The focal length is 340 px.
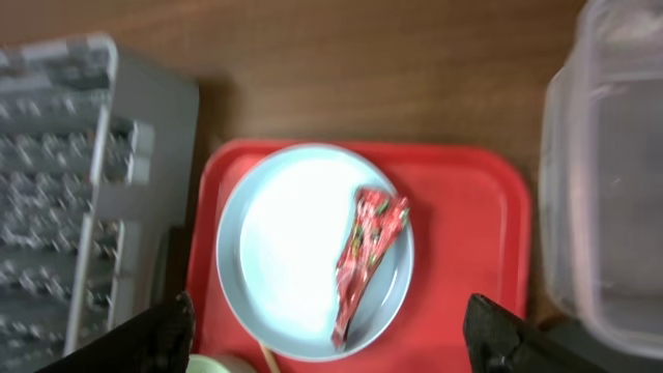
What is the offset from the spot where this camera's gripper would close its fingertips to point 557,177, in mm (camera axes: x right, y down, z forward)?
(139, -40, 106)

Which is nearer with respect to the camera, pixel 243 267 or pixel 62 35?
pixel 243 267

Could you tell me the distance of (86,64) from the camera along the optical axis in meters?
0.337

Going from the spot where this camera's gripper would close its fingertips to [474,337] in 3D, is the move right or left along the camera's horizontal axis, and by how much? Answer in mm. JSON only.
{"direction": "right", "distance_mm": 39}

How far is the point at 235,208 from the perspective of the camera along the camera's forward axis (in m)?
0.325

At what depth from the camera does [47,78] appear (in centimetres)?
36.9

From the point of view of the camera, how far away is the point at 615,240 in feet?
0.775

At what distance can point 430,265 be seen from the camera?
277 mm

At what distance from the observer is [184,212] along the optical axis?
0.367 m

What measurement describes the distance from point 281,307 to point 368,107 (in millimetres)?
203

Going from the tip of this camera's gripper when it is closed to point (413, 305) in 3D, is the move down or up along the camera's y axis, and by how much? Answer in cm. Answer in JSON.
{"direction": "down", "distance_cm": 6.4}

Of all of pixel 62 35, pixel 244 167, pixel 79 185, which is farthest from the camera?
pixel 62 35

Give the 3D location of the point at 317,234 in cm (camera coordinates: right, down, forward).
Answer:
(-1.0, 4.5, 30.9)

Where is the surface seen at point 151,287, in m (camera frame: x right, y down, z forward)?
(-0.176, 0.101, 0.332)

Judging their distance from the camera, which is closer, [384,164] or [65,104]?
[384,164]

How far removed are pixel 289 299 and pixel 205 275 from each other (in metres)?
0.098

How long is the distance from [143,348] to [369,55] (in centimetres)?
30.7

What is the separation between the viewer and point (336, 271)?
0.291 metres

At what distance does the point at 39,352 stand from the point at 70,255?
0.110m

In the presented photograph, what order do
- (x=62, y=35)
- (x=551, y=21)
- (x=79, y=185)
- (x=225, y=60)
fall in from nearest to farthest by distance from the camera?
1. (x=551, y=21)
2. (x=225, y=60)
3. (x=79, y=185)
4. (x=62, y=35)

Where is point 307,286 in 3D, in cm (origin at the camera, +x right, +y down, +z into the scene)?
(-1.9, 9.2, 30.6)

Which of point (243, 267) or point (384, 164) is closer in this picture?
point (384, 164)

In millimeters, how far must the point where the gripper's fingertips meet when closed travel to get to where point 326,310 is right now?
216

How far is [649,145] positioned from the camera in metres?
0.235

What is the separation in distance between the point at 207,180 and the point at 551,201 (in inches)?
11.87

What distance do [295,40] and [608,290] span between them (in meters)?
0.343

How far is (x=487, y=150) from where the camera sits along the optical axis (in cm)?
27.5
